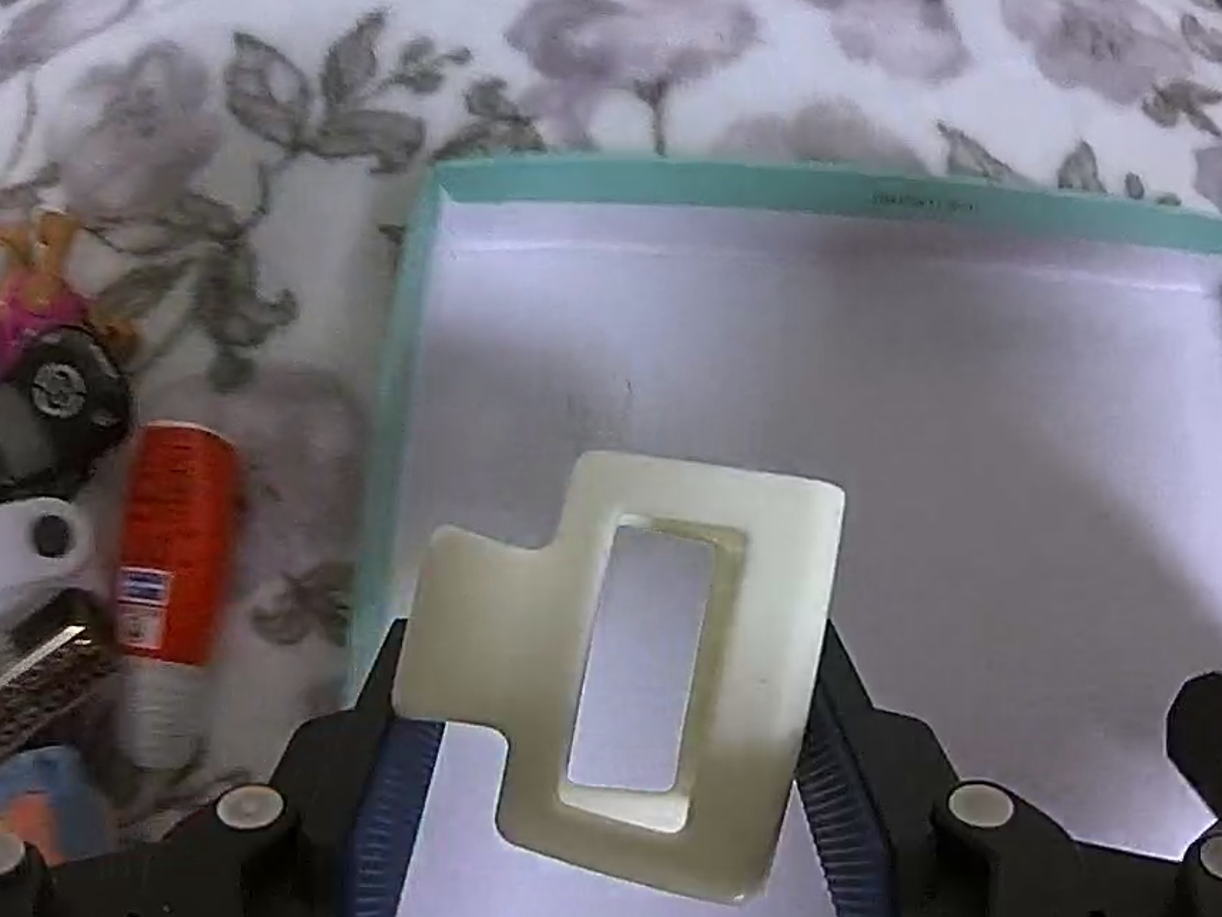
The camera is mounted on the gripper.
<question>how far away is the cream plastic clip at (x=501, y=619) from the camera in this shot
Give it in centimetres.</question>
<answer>Around 9.9 cm.</answer>
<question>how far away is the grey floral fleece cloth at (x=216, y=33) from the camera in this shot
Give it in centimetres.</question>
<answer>Around 24.6 cm.</answer>
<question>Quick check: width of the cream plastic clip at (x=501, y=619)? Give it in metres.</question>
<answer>Around 0.047 m.</answer>
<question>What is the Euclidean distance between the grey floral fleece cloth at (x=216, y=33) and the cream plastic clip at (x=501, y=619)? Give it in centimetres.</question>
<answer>Around 23.9 cm.</answer>
